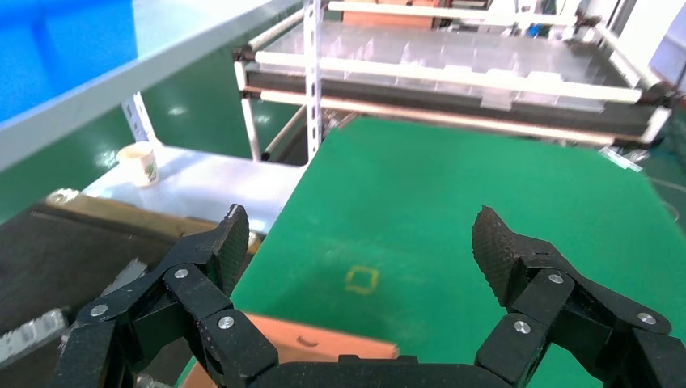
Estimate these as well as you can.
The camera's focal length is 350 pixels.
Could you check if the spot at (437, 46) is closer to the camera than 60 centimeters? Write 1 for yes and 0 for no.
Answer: 0
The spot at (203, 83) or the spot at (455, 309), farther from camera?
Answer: the spot at (203, 83)
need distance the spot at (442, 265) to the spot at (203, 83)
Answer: roughly 292.3 centimeters
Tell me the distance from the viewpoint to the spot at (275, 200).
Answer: roughly 74.5 centimeters
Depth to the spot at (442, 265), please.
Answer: roughly 47.4 centimeters
